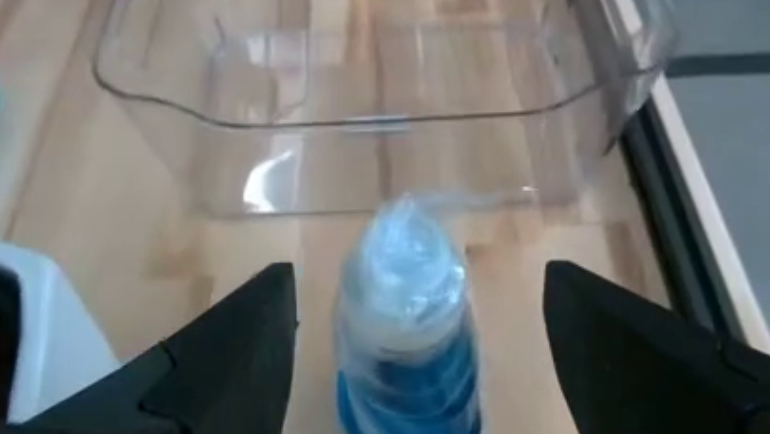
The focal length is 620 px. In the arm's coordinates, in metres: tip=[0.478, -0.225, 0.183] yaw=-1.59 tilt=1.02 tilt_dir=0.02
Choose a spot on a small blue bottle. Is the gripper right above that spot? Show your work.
Small blue bottle: at (407, 355)
Going straight down, the gripper lands at: (431, 425)
Error right in the image ≈ -0.006 m
Error up in the image ≈ 0.009 m
Image right, in the arm's axes = (cos(yaw), sin(yaw)) = (cos(-1.59), sin(-1.59)) = (-0.019, -1.000)
Image up, in the arm's axes = (-sin(yaw), cos(yaw)) = (1.000, -0.019)
Move = error right × image right + error up × image up = -0.006 × (-0.019, -1.000) + 0.009 × (1.000, -0.019) = (0.009, 0.006) m
Goal = tip + move = (0.478, -0.225) + (0.009, 0.006) = (0.487, -0.219) m
Distance to move = √(0.009² + 0.006²) = 0.011 m
Lined up (within 0.02 m)? 0.011 < 0.02, so yes
